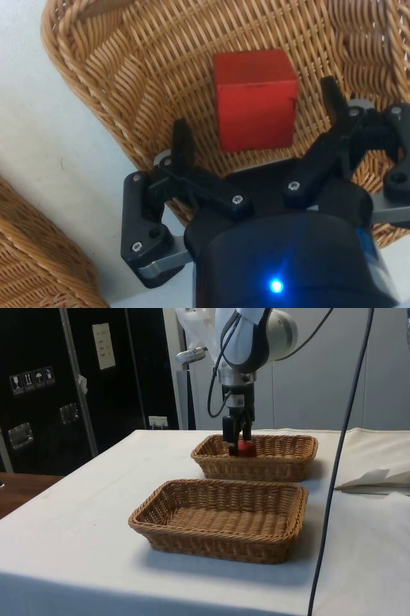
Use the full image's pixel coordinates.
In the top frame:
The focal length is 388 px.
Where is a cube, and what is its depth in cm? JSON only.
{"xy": [255, 100], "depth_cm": 23.6}
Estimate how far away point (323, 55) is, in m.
0.290
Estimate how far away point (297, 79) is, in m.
0.231
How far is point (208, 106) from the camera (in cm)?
30.3
